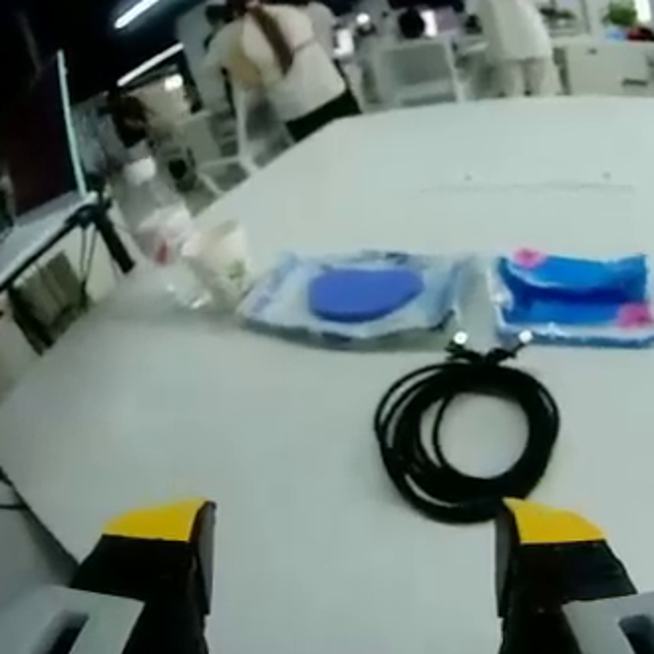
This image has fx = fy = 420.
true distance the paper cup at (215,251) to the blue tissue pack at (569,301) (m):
0.312
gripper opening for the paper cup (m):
0.057
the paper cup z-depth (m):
0.385
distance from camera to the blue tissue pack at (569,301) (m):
0.288
